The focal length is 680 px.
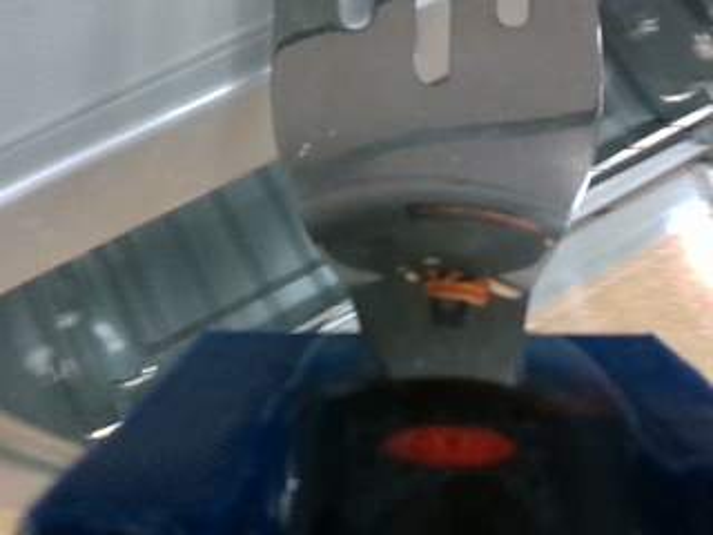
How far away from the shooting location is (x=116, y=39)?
5.35 inches

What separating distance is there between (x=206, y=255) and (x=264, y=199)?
0.095ft

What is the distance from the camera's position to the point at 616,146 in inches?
11.50

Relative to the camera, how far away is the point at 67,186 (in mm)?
133

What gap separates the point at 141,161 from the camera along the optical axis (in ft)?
0.449

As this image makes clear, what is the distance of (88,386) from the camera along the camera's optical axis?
0.228 m

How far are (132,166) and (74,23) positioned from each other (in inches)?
1.21

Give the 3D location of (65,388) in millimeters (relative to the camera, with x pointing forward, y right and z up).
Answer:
(224, -99, -40)

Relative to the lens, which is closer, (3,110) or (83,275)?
(3,110)

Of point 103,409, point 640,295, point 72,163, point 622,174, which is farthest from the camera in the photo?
point 640,295

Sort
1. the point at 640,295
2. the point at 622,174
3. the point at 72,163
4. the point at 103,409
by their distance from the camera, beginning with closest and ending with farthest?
the point at 72,163 < the point at 103,409 < the point at 622,174 < the point at 640,295

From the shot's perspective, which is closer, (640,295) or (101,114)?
(101,114)

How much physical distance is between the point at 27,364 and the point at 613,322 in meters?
0.288

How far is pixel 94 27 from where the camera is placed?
5.38 inches

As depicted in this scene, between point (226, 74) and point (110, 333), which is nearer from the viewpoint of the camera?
point (226, 74)

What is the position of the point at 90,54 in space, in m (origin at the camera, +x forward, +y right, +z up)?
(0.135, -0.055, 0.042)

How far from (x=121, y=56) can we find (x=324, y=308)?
0.122 m

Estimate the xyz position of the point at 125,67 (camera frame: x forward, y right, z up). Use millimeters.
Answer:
(135, -47, 39)

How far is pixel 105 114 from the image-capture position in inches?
5.22

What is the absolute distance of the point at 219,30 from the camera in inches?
5.38

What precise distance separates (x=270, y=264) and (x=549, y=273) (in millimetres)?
134

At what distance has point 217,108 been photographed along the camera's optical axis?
0.137 metres

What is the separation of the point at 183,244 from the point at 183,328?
0.031m
